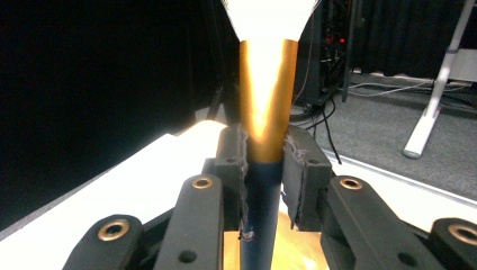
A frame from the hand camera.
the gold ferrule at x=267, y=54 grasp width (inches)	0.7
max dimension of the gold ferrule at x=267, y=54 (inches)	1.7
